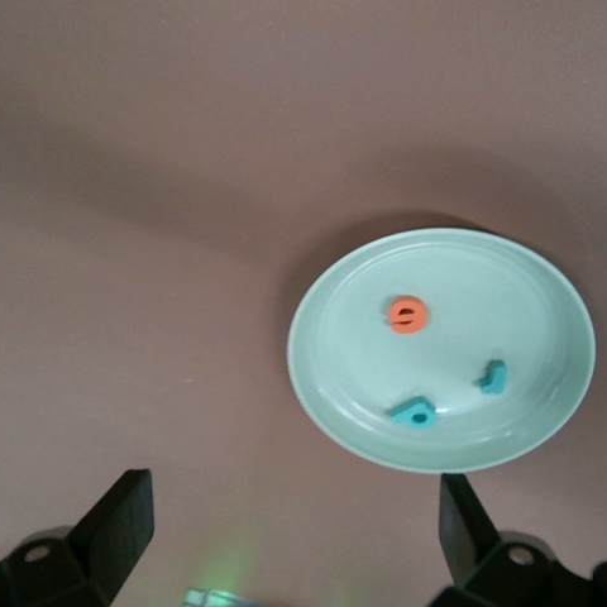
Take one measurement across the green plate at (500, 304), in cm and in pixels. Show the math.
Real span ≈ 19.6 cm
Opposite edges: (288, 350), (594, 350)
Apparent span = 594 - 288 = 306 px
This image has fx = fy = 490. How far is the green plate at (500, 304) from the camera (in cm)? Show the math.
Distance from the camera = focal length × real span / apparent span = 490 × 19.6 / 306 = 31.4 cm
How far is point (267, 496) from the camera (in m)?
0.456
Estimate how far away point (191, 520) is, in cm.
49.2
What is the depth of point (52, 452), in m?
0.468
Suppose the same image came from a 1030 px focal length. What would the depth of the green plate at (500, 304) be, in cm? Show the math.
Distance from the camera = focal length × real span / apparent span = 1030 × 19.6 / 306 = 66.0 cm
